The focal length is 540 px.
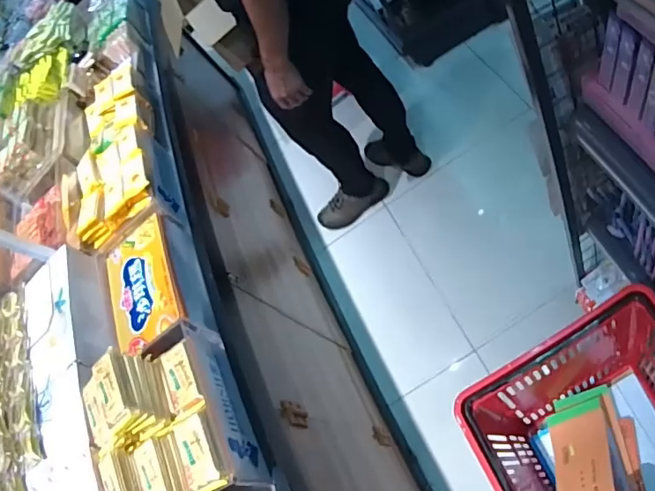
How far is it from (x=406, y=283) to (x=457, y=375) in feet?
1.140

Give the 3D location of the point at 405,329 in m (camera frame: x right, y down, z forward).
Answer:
(0.230, 0.250, 1.594)

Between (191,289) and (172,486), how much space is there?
1.301 ft

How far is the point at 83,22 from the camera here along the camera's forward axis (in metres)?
1.675

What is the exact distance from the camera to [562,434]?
0.748 meters

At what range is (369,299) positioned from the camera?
168.1cm

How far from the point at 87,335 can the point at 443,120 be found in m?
1.361

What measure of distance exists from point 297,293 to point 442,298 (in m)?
0.444

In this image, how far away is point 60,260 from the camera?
98.2cm

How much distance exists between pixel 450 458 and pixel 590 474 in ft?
2.328

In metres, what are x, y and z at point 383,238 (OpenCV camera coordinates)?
(0.178, -0.021, 1.737)

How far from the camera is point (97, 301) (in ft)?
3.233

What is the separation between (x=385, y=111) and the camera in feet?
5.194

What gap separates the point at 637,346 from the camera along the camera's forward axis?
0.716m

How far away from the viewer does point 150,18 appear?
1.688 m

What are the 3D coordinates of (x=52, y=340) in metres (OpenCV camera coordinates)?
(-0.517, 0.172, 0.908)

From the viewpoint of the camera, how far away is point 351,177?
1610mm

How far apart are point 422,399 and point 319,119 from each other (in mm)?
809
